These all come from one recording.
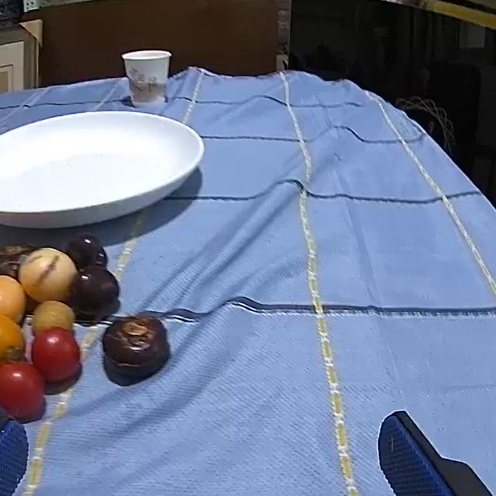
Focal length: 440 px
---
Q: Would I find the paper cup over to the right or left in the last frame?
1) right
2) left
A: 2
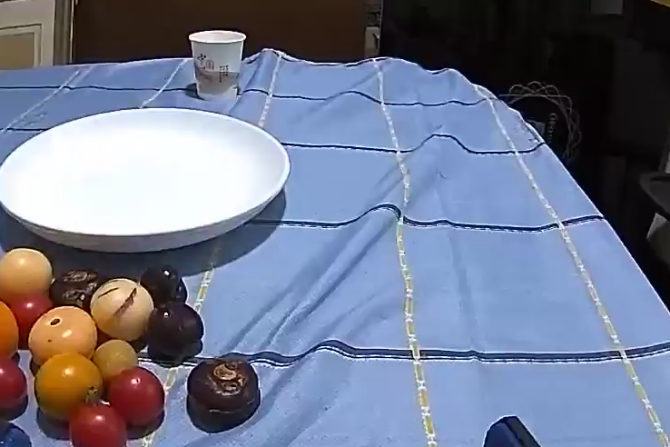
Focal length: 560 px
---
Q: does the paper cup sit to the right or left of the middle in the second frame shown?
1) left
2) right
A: 1
